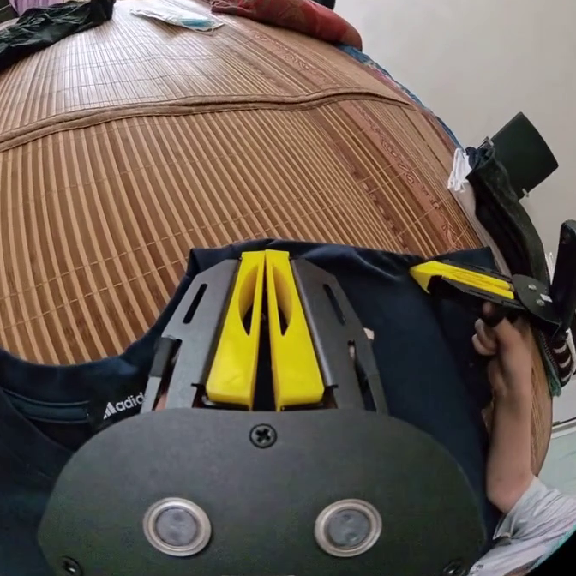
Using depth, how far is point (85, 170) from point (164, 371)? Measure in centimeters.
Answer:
Roughly 21.2 centimetres
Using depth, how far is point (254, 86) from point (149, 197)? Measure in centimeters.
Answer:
Roughly 28.4 centimetres
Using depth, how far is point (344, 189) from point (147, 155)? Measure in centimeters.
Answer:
Roughly 24.3 centimetres
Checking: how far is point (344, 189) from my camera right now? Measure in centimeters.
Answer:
Roughly 30.3 centimetres
